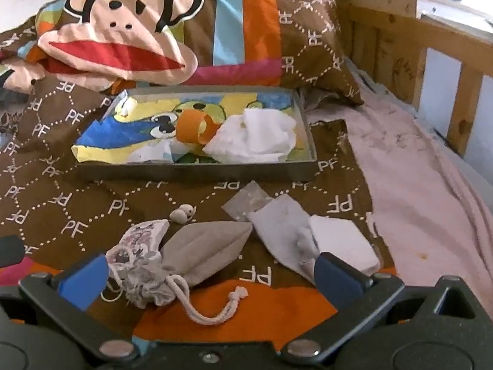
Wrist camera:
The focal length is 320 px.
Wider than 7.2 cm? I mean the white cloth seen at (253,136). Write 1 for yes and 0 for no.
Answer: 1
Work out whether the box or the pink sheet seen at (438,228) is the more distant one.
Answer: the box
